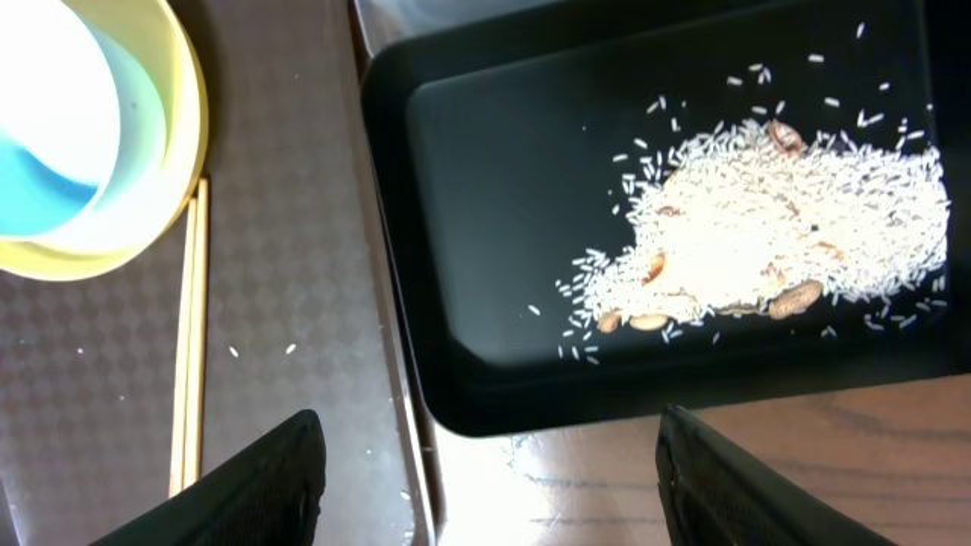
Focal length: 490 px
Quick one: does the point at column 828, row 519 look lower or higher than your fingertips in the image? The point at column 828, row 519 is lower in the image.
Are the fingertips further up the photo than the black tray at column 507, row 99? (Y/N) N.
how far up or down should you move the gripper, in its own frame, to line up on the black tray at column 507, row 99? Go 47 mm up.
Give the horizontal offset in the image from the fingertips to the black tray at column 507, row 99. Something like 12 mm right.
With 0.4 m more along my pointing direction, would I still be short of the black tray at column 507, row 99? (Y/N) N
